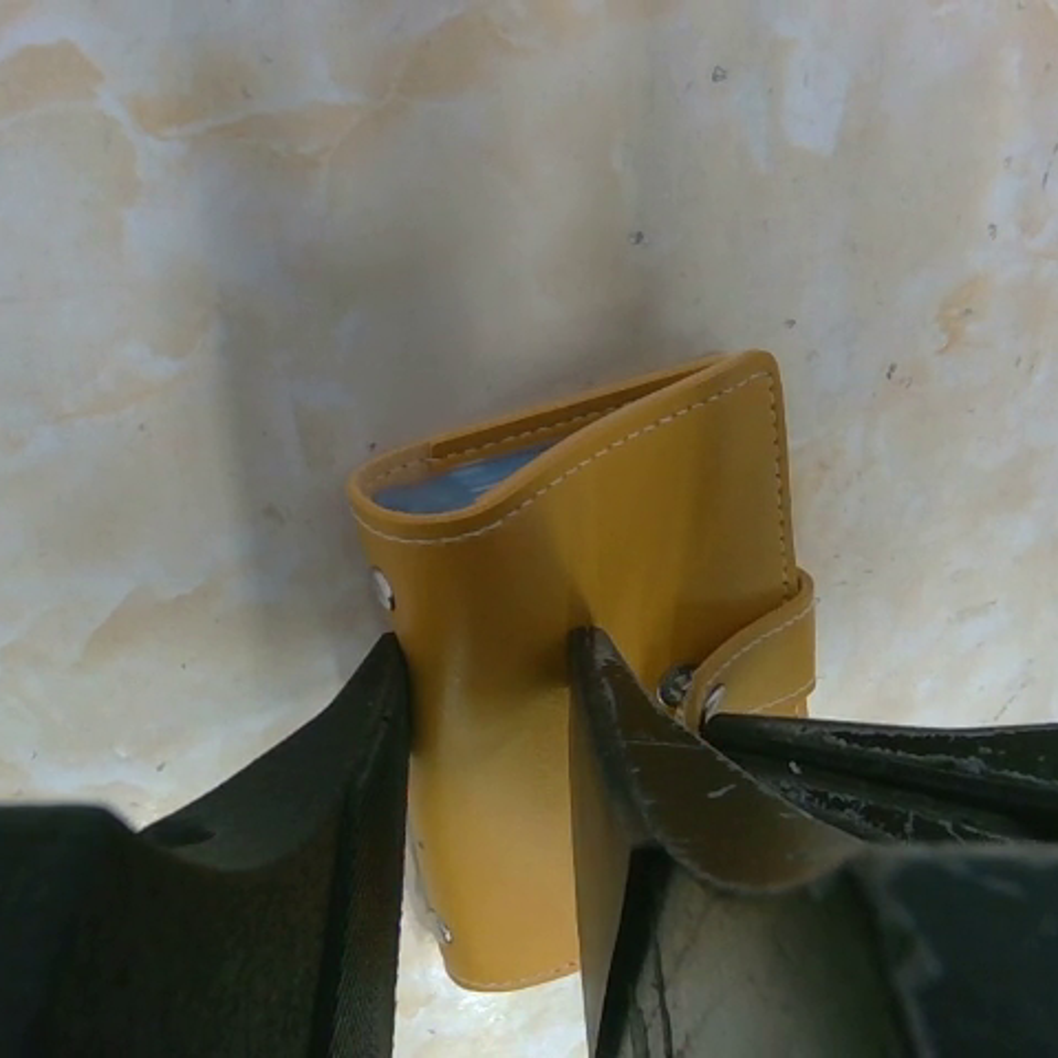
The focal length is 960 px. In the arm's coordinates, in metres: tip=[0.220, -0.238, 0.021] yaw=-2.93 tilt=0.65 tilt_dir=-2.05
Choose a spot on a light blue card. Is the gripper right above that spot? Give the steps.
Light blue card: pixel (461, 479)
Where the gripper would land: (496, 652)
Error right in the image: about -0.006 m
Error up in the image: about 0.030 m
Image right, in the arm's axes = (cos(yaw), sin(yaw)) = (cos(-2.93), sin(-2.93)) = (-0.978, -0.210)
Image up, in the arm's axes = (-sin(yaw), cos(yaw)) = (0.210, -0.978)
Move = error right * image right + error up * image up = -0.006 * (-0.978, -0.210) + 0.030 * (0.210, -0.978) = (0.012, -0.028) m
Target = tip + move = (0.220, -0.238) + (0.012, -0.028) = (0.232, -0.266) m
Length of the move = sqrt(0.012^2 + (-0.028)^2) = 0.030 m
Lined up (within 0.02 m)? 0.030 >= 0.02, so no
